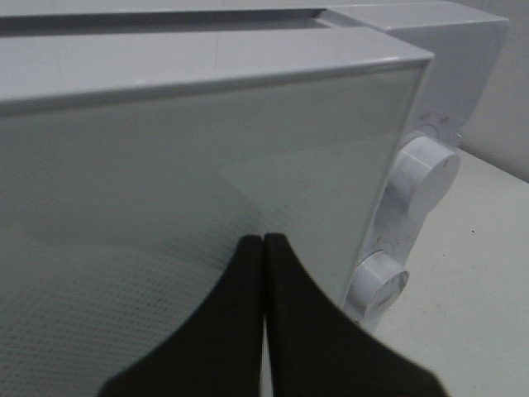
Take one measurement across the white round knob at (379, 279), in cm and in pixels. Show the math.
True size ≈ 3.6 cm
Edges: (353, 306), (397, 262)
Apparent size = √((397 - 353)² + (306 - 262)²) = 62 px
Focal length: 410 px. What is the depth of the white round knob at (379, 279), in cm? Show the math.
Depth = focal length · true size / apparent size = 410 · 3.6 / 62 = 23.8 cm
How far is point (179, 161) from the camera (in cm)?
9.8
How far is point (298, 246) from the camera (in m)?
0.148
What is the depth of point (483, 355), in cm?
33.1
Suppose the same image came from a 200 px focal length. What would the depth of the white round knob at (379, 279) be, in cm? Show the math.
Depth = focal length · true size / apparent size = 200 · 3.6 / 62 = 11.6 cm
